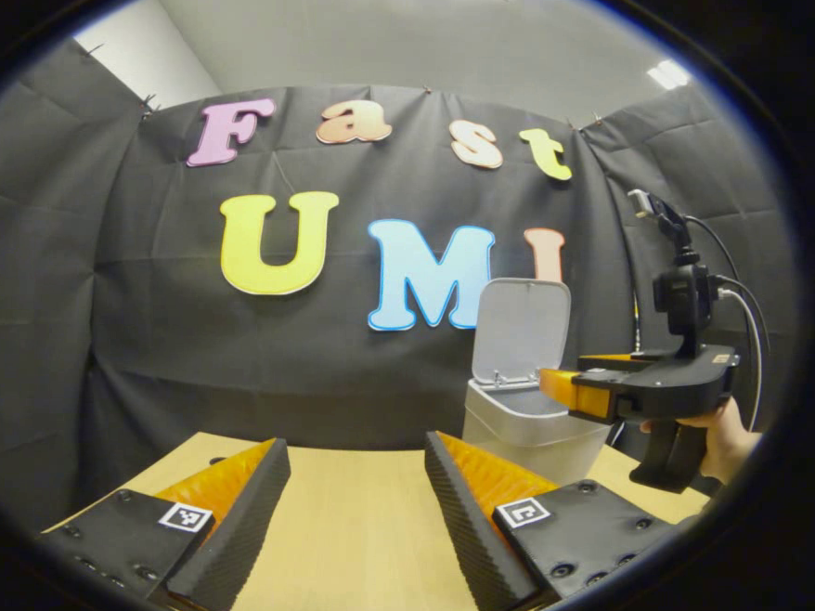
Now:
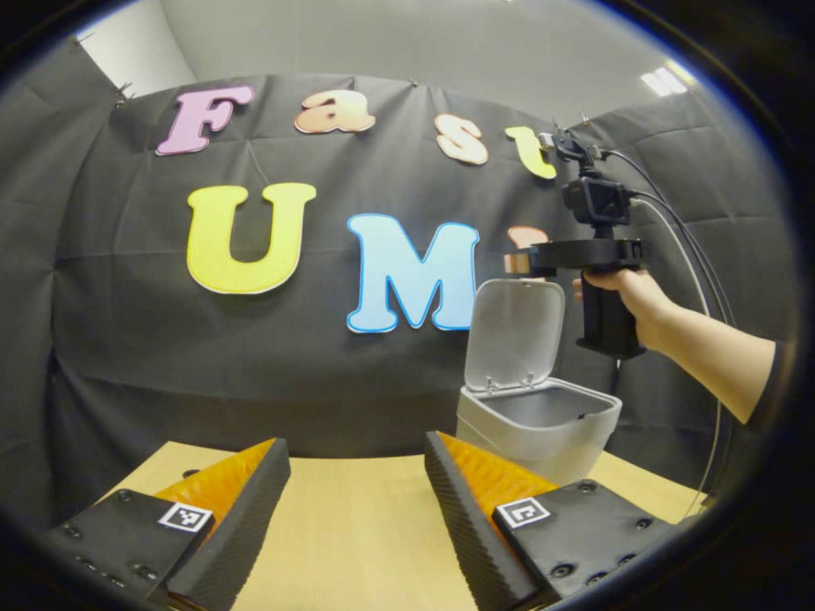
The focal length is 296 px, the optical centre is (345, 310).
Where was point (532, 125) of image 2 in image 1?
[546, 127]
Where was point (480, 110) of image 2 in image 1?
[494, 114]
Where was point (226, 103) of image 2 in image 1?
[250, 115]
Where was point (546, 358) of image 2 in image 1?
[553, 354]
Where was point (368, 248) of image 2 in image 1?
[387, 251]
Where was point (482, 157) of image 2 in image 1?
[496, 161]
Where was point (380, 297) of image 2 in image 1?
[399, 297]
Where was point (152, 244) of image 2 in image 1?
[188, 249]
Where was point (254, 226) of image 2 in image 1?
[282, 232]
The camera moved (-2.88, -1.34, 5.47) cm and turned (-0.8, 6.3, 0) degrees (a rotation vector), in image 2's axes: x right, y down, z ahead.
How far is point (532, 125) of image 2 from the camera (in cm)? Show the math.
In image 1: (546, 127)
Lens distortion: too large to triangulate
Depth ≈ 89.2 cm
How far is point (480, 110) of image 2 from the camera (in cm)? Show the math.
In image 1: (494, 114)
Lens distortion: too large to triangulate
Depth ≈ 85.0 cm
